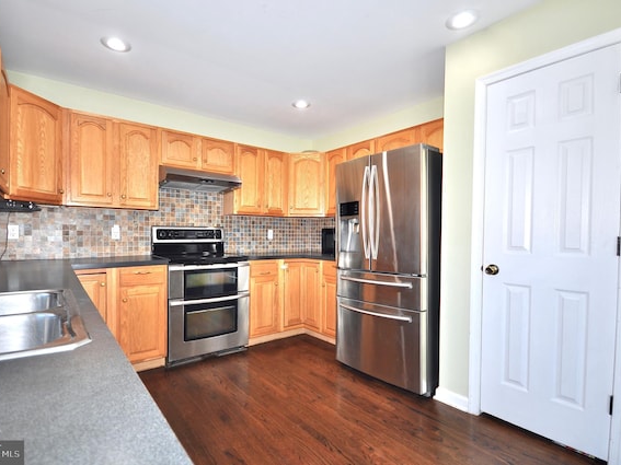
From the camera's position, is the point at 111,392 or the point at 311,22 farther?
the point at 311,22

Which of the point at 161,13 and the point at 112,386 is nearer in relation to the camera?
the point at 112,386

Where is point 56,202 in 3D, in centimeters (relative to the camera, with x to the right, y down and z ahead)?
(-199, -23, 252)

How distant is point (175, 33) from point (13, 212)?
1.95 metres

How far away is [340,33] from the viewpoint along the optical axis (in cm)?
210

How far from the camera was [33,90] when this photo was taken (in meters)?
2.62

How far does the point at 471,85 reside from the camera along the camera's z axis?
7.03 feet

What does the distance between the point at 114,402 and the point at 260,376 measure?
227 centimetres

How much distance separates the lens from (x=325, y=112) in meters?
3.48

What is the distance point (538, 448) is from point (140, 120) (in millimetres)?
3852

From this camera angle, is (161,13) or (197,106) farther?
(197,106)

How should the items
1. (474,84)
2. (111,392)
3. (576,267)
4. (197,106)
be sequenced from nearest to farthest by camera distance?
(111,392) < (576,267) < (474,84) < (197,106)

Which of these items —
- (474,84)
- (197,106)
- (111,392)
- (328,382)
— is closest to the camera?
(111,392)

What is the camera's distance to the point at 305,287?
370 cm

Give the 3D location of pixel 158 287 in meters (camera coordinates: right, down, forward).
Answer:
(-1.29, 0.46, 2.75)

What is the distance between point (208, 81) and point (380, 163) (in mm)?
1577

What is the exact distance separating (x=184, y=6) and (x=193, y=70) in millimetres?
757

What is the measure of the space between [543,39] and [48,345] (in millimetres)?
2547

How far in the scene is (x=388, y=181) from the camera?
2533 mm

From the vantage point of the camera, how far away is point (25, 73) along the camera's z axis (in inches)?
102

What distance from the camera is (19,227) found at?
2.58 metres

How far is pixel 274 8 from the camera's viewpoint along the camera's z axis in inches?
72.9

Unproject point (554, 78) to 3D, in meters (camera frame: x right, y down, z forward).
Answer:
(1.31, -0.83, 1.82)
